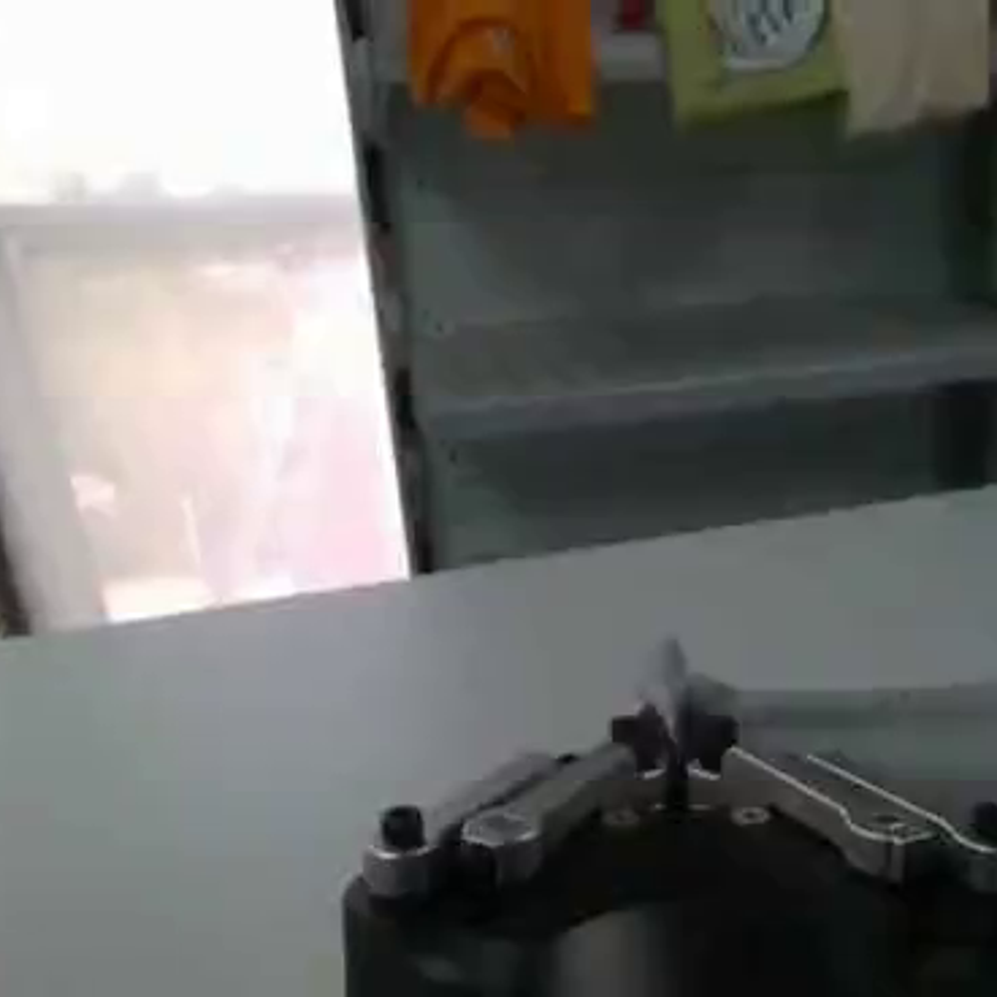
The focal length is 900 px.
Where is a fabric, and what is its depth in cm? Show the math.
Pixel: (499, 52)
Opposite edges: (410, 69), (591, 69)
Span in pixels = 591 - 410 = 181 px
Physical span: about 17.8 cm
Depth = focal length * physical span / span in pixels = 900 * 17.8 / 181 = 88.5 cm
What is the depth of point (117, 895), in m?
0.268
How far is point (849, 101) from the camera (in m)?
0.965
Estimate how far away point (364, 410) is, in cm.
153.7
